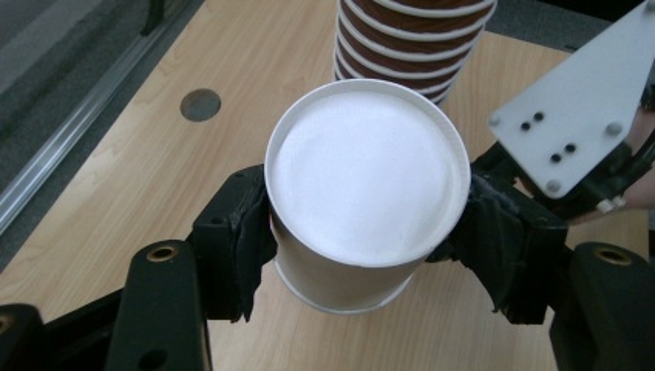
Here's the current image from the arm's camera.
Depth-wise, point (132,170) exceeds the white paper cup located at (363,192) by 0.282 meters.
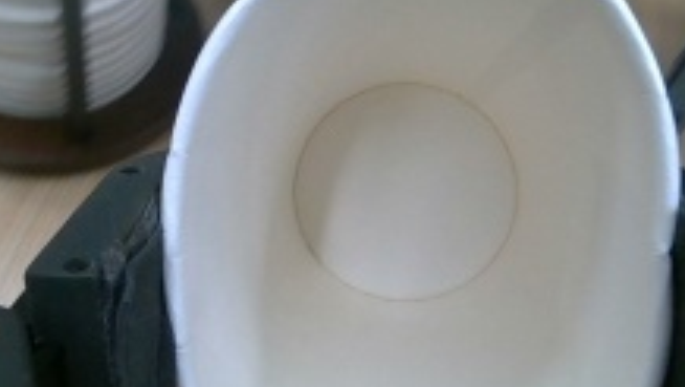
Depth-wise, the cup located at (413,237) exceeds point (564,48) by 0.063 meters.
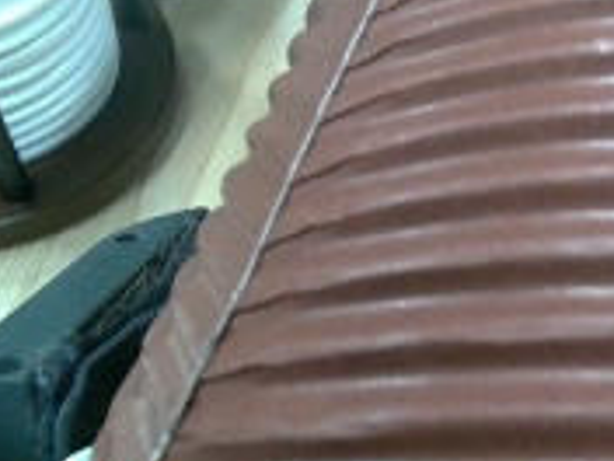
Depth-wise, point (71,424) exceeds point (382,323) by 0.022 meters.
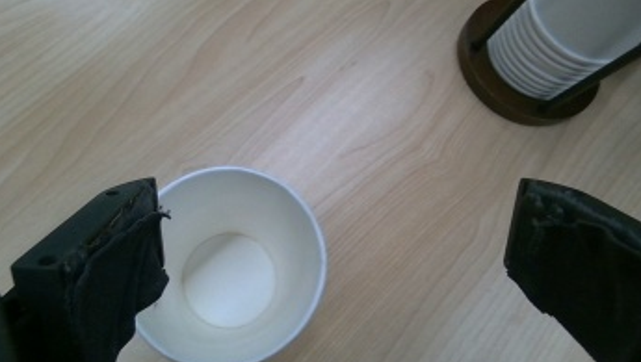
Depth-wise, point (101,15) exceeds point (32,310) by 0.204 meters.
